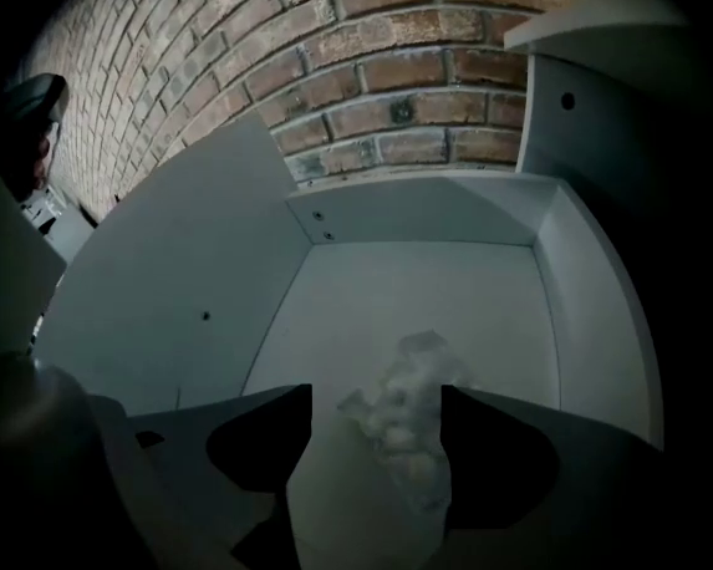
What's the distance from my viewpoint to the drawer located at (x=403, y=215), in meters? 0.190
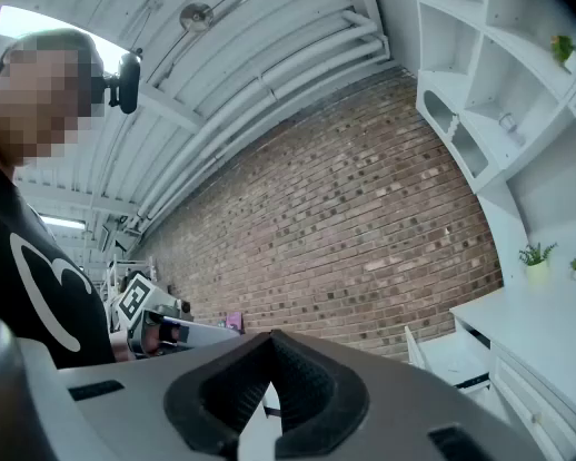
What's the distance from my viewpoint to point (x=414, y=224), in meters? 0.904
